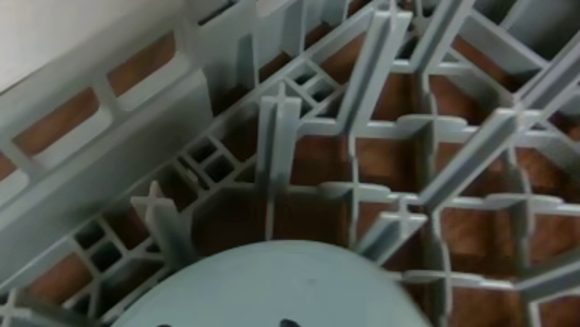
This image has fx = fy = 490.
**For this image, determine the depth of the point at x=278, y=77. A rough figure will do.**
25 centimeters

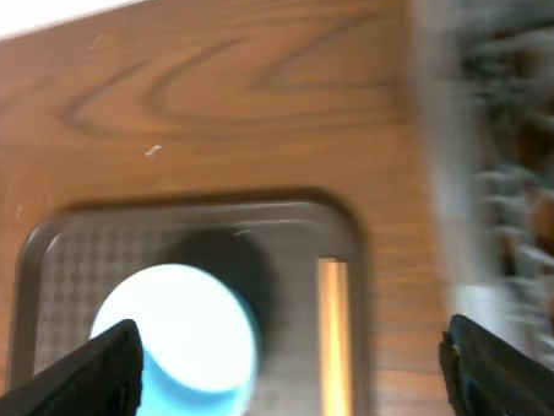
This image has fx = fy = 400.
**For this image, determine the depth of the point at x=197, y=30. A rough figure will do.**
35 centimeters

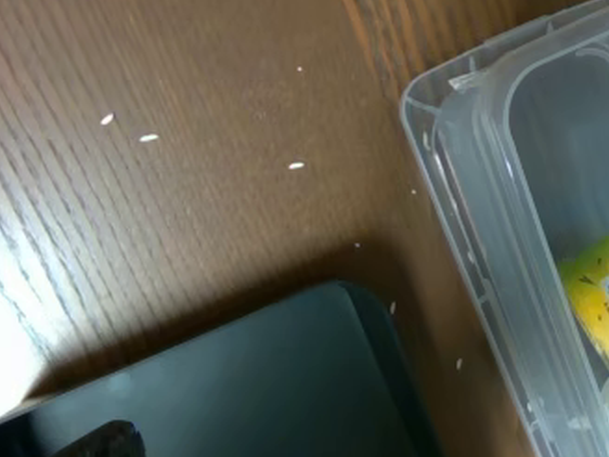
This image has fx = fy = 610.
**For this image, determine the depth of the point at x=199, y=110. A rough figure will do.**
29 centimeters

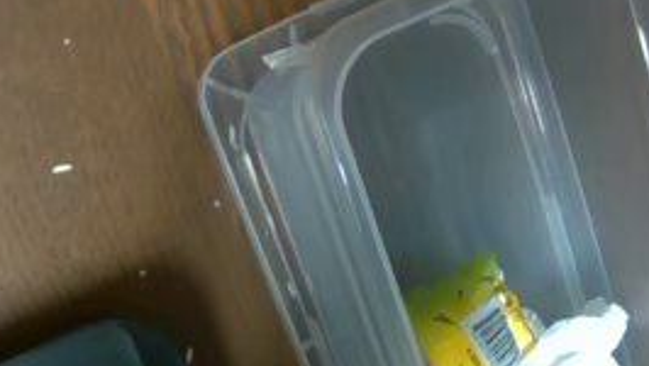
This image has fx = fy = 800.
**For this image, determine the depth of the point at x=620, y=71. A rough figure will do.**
35 centimeters

